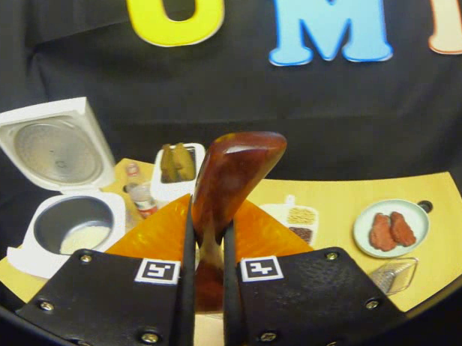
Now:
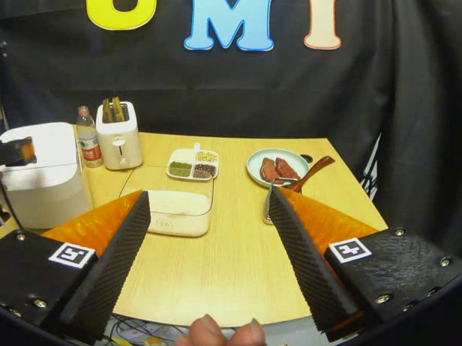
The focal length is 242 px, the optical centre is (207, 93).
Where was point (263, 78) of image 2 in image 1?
[381, 99]
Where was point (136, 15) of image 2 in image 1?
[198, 23]
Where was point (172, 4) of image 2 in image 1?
[246, 3]
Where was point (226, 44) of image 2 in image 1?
[329, 55]
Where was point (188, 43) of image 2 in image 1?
[276, 56]
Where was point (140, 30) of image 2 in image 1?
[208, 44]
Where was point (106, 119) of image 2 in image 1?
[165, 177]
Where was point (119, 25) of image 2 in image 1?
[178, 39]
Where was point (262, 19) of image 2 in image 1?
[374, 16]
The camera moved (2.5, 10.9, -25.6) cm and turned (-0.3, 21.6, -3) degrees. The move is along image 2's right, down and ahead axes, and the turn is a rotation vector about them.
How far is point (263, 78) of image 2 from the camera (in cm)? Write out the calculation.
Same point in image 1: (381, 99)
Lens distortion: too large to triangulate
Depth by eye ≈ 95.2 cm
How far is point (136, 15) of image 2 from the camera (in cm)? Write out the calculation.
Same point in image 1: (198, 23)
Lens distortion: too large to triangulate
Depth by eye ≈ 83.1 cm
